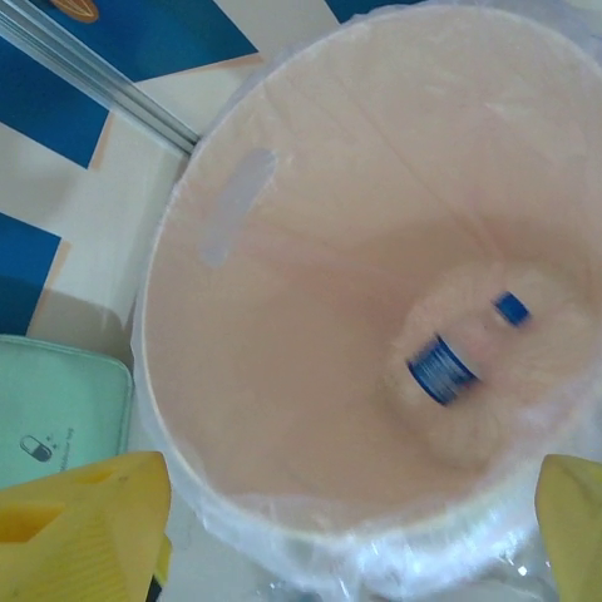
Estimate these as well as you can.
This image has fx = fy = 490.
Question: Say whether the blue-capped bottle at (445, 365) is less than 860 millimetres from the pincer tips. (Y/N)
Answer: Y

